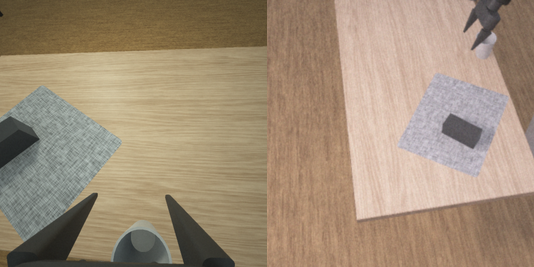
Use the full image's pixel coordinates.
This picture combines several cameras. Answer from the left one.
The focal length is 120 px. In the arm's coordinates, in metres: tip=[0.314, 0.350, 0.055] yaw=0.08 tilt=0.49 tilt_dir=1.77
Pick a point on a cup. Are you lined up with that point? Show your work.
Cup: at (141, 245)
Spot straight below the gripper: (137, 193)
Error right in the picture: about 0.010 m
Error up in the picture: about -0.084 m
Picture right, in the arm's axes = (cos(yaw), sin(yaw)) = (cos(0.08), sin(0.08)) = (0.997, 0.080)
Picture up, in the arm's axes = (-sin(yaw), cos(yaw)) = (-0.080, 0.997)
Move = error right * picture right + error up * picture up = 0.010 * (0.997, 0.080) + (-0.084) * (-0.080, 0.997) = (0.017, -0.083) m
New position = tip + move = (0.314, 0.350) + (0.017, -0.083) = (0.331, 0.267) m
Distance to move = sqrt(0.017^2 + (-0.083)^2) = 0.085 m
Lined up (within 0.02 m)? 0.085 >= 0.02, so no
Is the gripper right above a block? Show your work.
Block: at (11, 140)
Spot straight below the gripper: (137, 193)
Error right in the picture: about -0.269 m
Error up in the picture: about 0.098 m
Picture right, in the arm's axes = (cos(yaw), sin(yaw)) = (cos(0.08), sin(0.08)) = (0.997, 0.080)
Picture up, in the arm's axes = (-sin(yaw), cos(yaw)) = (-0.080, 0.997)
Move = error right * picture right + error up * picture up = -0.269 * (0.997, 0.080) + 0.098 * (-0.080, 0.997) = (-0.276, 0.076) m
New position = tip + move = (0.314, 0.350) + (-0.276, 0.076) = (0.038, 0.426) m
Distance to move = sqrt((-0.276)^2 + 0.076^2) = 0.286 m
Lined up (within 0.02 m)? 0.286 >= 0.02, so no
